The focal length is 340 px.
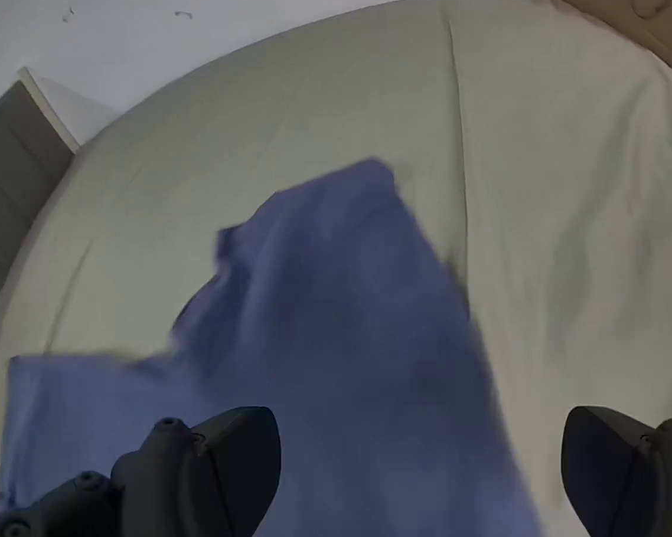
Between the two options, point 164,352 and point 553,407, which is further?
point 164,352

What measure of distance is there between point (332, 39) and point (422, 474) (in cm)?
68.6

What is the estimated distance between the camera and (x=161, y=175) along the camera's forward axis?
1.449 ft

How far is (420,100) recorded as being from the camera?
1.102 feet

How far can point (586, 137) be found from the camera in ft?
0.767

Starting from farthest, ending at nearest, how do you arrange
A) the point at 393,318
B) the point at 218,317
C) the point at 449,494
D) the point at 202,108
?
the point at 202,108, the point at 218,317, the point at 393,318, the point at 449,494

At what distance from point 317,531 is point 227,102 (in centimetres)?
58.1

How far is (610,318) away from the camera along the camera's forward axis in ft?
0.506

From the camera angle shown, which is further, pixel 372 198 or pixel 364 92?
pixel 364 92

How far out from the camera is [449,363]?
179 mm

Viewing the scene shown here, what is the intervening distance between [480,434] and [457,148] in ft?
0.770

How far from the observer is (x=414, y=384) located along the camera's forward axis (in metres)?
0.181

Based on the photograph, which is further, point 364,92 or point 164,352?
point 364,92

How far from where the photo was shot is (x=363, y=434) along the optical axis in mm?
176

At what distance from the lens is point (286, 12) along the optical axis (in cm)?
69.9

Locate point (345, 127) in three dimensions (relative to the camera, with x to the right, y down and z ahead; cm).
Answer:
(0.6, -15.2, 34.5)

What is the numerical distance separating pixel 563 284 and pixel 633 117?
9.59 inches

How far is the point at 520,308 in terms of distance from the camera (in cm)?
18.1

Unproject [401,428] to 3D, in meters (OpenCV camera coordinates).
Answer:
(0.033, 0.089, 0.170)

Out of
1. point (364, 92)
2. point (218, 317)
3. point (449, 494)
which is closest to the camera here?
point (449, 494)

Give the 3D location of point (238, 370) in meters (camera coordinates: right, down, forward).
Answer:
(-0.071, 0.070, 0.226)

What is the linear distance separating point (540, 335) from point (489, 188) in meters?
0.125

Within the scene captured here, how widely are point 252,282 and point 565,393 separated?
0.226 metres
